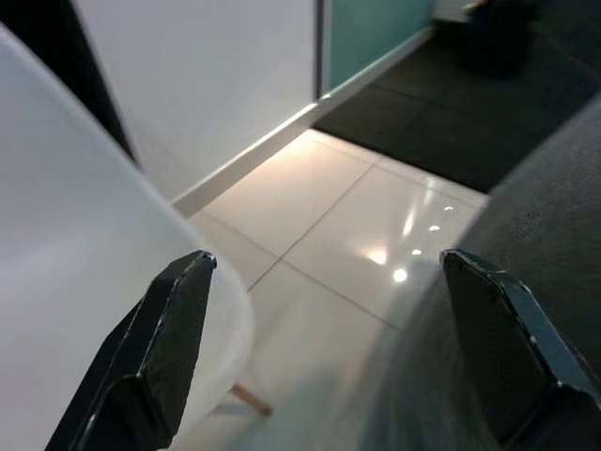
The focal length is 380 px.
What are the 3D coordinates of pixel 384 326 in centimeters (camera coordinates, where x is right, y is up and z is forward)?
(20.3, -24.9, 94.7)

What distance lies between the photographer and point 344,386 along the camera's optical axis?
34.01 inches

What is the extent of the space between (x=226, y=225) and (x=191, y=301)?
109.4cm

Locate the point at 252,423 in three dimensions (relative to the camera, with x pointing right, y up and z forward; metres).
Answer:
(-0.107, -0.425, 0.826)

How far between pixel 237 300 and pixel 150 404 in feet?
1.443

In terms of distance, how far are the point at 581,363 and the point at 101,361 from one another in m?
0.085

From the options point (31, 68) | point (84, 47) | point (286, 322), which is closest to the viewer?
point (31, 68)

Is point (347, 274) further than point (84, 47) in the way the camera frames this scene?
Yes

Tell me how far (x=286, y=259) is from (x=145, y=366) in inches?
40.01

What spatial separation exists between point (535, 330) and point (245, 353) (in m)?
0.431

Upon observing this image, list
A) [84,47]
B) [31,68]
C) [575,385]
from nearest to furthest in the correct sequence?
[575,385]
[31,68]
[84,47]

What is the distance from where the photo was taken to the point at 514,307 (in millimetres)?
77

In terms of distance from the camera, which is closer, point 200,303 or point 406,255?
point 200,303

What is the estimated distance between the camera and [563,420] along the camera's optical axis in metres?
0.066

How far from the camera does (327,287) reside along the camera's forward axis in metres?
1.020

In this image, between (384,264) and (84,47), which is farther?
(384,264)

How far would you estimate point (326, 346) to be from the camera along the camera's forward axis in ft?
3.005

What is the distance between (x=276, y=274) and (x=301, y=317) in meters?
0.145

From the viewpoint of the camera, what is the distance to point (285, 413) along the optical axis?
835 mm

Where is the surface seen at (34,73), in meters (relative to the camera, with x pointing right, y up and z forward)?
(-0.357, 0.203, 0.513)

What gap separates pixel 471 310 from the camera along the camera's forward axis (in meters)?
0.094

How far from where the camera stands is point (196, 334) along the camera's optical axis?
3.79 inches

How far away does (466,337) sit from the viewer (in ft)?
0.314
